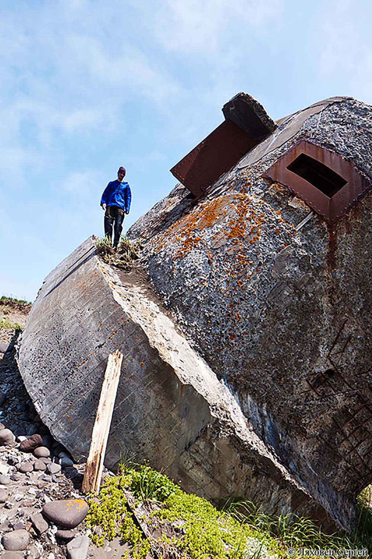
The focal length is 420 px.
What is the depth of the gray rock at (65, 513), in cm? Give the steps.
Edges: (42, 513), (87, 513)
Actual size ≈ 34.3 cm
Apparent size = 87 − 42 = 45 px
Depth = focal length × actual size / apparent size = 420 × 34.3 / 45 = 320.1 cm
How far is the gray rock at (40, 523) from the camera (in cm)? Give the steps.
Edges: (32, 514), (45, 532)
Actual size ≈ 16.2 cm
Apparent size = √((45 − 32)² + (532 − 514)²) = 22 px
Depth = focal length × actual size / apparent size = 420 × 16.2 / 22 = 309.3 cm
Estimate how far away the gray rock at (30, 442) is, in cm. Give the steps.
Edges: (20, 451), (41, 437)
Actual size ≈ 24.9 cm
Apparent size = √((41 − 20)² + (451 − 437)²) = 25 px
Depth = focal length × actual size / apparent size = 420 × 24.9 / 25 = 418.3 cm
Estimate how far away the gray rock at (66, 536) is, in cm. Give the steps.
Edges: (55, 535), (75, 536)
Actual size ≈ 15.0 cm
Apparent size = √((75 − 55)² + (536 − 535)²) = 20 px
Depth = focal length × actual size / apparent size = 420 × 15.0 / 20 = 315.0 cm
